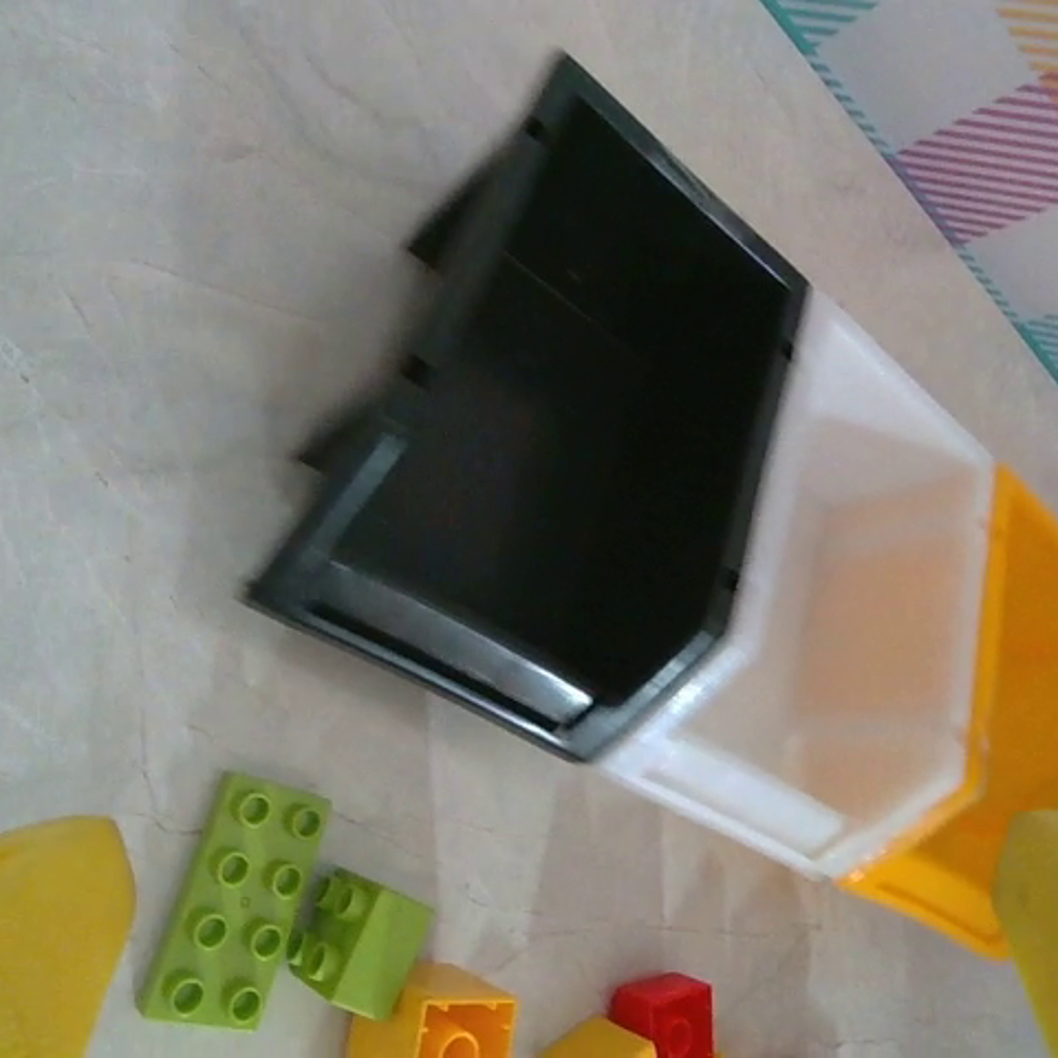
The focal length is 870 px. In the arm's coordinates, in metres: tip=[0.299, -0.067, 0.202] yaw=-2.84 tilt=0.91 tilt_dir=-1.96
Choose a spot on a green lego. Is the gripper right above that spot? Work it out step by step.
Green lego: at (245, 880)
Spot straight below the gripper: (128, 771)
Gap right in the image ≈ 0.028 m
Gap up in the image ≈ -0.030 m
Image right, in the arm's axes = (cos(yaw), sin(yaw)) = (cos(-2.84), sin(-2.84)) = (-0.955, -0.297)
Image up, in the arm's axes = (-sin(yaw), cos(yaw)) = (0.297, -0.955)
Move = gap right × image right + gap up × image up = 0.028 × (-0.955, -0.297) + (-0.030) × (0.297, -0.955) = (-0.036, 0.020) m
New position = tip + move = (0.299, -0.067) + (-0.036, 0.020) = (0.263, -0.047) m
Distance to move = √((-0.036)² + 0.020²) = 0.041 m
Lined up (within 0.02 m)? 0.041 ≥ 0.02, so no
